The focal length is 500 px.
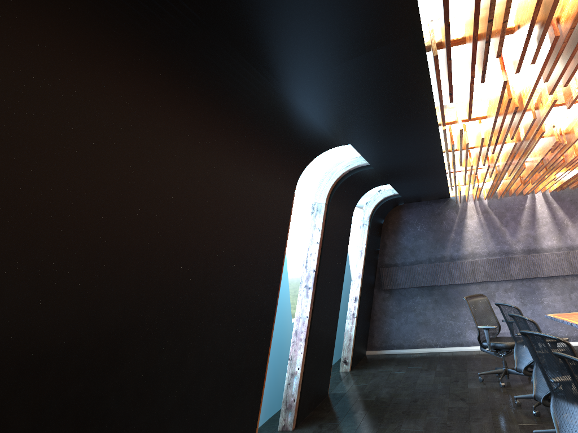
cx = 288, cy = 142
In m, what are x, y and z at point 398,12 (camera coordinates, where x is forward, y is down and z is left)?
(2.50, -0.66, -0.55)

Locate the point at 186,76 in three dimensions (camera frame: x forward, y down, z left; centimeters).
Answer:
(278, -37, 57)

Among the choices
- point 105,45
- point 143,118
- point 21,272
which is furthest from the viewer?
point 143,118

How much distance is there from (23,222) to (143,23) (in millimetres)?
999

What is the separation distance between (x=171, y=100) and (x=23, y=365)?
1.45m

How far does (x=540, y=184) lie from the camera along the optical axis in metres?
9.26

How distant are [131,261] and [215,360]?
1503 mm

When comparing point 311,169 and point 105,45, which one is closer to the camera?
point 105,45

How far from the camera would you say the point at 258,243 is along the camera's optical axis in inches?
171

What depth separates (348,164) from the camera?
6.41 m

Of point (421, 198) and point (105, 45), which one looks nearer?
point (105, 45)

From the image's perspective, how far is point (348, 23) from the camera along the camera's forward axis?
257 centimetres

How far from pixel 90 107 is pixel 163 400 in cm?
199

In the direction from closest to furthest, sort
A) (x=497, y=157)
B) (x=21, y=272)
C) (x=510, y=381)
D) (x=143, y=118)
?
(x=21, y=272) < (x=143, y=118) < (x=497, y=157) < (x=510, y=381)

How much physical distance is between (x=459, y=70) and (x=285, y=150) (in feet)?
6.11

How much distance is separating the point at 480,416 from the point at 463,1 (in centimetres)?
489

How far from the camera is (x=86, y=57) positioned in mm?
2184

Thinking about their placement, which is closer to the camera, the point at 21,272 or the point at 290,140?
the point at 21,272

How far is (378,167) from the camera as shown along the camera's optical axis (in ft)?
20.8

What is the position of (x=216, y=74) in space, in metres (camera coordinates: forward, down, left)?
(2.92, -0.40, 0.43)

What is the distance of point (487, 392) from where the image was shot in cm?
680

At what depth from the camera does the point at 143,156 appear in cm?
271

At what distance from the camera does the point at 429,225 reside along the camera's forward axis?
34.9 ft
